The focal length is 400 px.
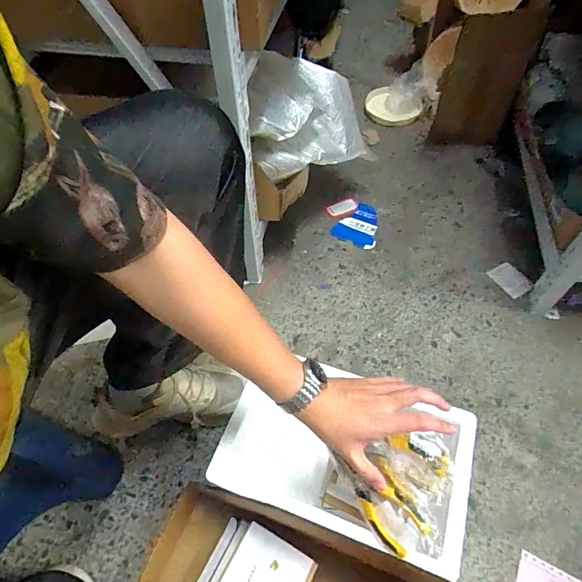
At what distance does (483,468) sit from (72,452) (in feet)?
2.318

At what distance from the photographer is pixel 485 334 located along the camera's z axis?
839 mm

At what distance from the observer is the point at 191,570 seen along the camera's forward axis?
599 millimetres

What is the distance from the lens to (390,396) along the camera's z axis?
47.8cm

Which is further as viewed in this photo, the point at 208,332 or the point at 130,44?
the point at 130,44

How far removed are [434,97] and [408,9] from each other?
427 millimetres

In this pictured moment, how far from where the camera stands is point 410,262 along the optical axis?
944 millimetres

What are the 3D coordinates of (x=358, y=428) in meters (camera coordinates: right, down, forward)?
(0.077, 0.156, 0.460)

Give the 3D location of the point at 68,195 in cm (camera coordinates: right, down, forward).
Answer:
(-15.1, -6.4, 27.4)

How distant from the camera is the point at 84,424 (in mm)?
723

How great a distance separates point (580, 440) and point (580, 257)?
33.3 centimetres

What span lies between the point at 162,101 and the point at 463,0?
123.6cm

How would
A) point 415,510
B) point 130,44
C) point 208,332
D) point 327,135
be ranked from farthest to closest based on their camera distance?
point 327,135 → point 130,44 → point 415,510 → point 208,332

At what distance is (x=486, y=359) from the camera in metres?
0.807

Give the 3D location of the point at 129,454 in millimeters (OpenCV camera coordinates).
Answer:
(-282, 285, 705)

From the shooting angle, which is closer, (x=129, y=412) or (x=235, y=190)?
(x=235, y=190)

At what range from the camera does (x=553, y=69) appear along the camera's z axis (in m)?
1.005

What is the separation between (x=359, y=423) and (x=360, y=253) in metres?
0.565

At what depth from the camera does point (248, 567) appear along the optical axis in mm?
536

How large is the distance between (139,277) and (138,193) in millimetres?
78

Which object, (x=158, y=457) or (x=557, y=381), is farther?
(x=557, y=381)

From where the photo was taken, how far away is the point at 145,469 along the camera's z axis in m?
0.696

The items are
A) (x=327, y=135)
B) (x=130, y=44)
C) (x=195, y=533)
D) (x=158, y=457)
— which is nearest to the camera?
(x=130, y=44)
